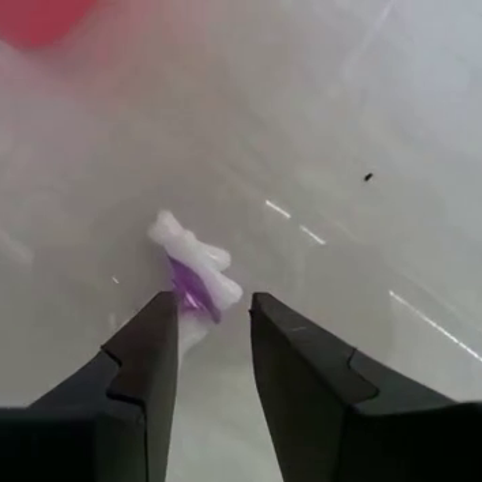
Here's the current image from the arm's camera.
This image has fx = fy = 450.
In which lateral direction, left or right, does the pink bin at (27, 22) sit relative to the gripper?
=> left
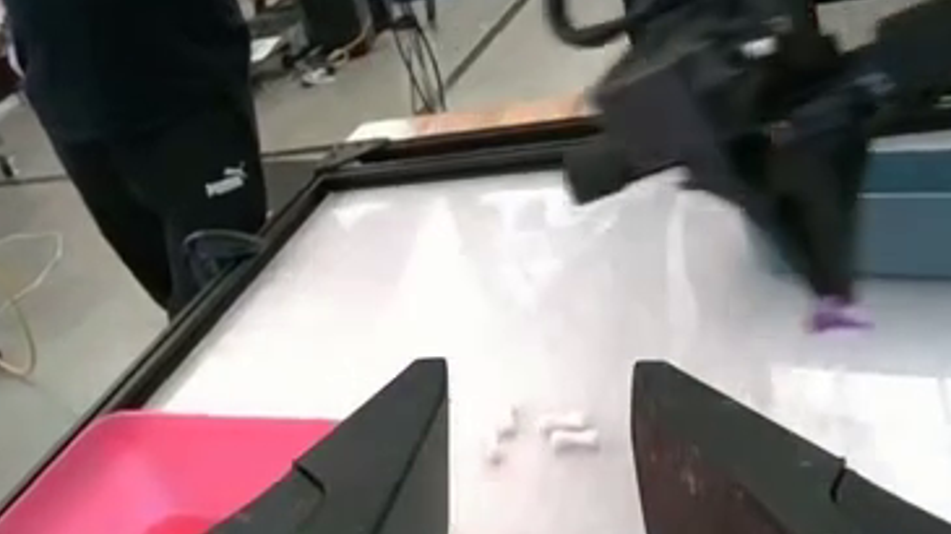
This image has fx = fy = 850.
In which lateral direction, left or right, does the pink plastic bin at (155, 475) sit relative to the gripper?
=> left
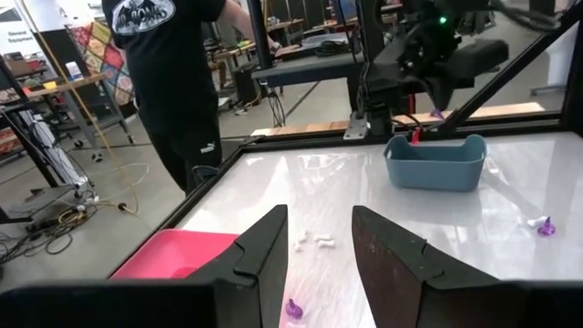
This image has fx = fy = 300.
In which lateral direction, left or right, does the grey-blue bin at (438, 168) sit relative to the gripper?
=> right
